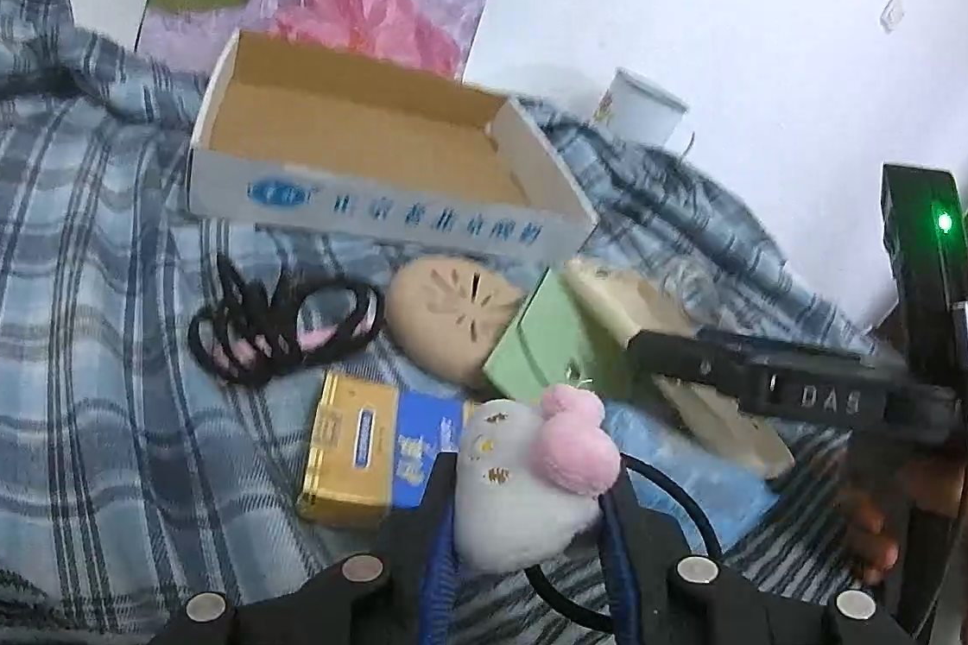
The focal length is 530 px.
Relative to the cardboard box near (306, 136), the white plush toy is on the right in the image.
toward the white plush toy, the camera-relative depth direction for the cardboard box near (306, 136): closer
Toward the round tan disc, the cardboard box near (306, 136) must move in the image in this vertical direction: down.
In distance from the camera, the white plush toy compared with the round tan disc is closer.
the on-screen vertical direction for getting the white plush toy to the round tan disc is up
